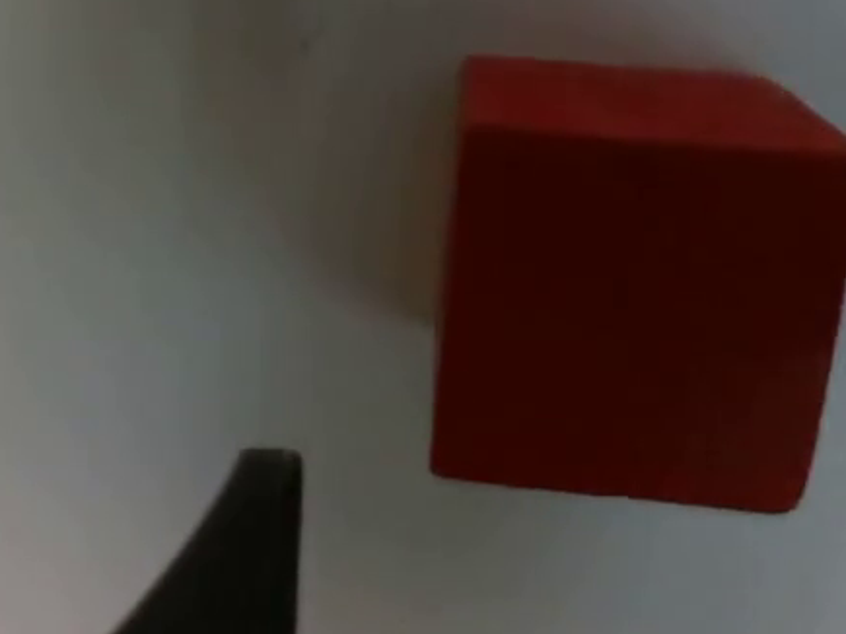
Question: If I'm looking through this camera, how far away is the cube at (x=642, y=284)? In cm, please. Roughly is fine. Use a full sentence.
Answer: The distance from the camera to the cube at (x=642, y=284) is 15 cm.

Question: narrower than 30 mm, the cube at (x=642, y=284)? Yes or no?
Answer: No.

